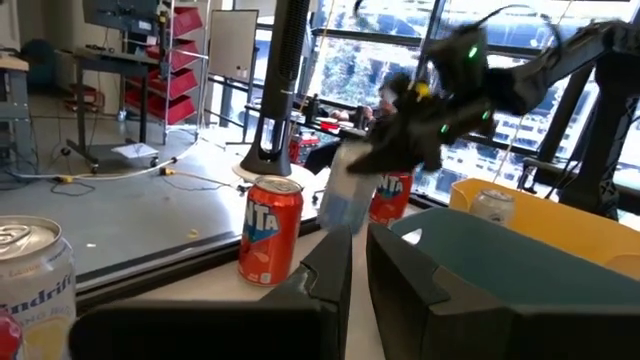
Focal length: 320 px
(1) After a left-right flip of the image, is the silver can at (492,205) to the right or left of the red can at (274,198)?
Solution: left
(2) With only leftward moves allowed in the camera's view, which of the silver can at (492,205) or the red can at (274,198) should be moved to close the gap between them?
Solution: the silver can
